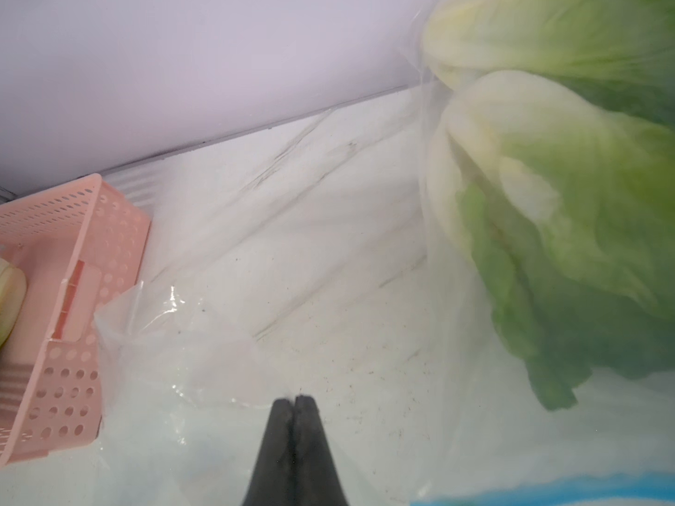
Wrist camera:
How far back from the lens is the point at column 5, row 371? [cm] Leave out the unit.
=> 35.9
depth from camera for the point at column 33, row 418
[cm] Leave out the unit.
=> 23.1
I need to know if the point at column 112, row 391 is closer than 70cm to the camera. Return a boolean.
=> True
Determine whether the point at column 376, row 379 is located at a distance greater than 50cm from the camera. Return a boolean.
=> False
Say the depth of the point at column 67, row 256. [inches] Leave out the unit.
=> 15.8
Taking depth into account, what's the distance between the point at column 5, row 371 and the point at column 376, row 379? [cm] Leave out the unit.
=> 48.6
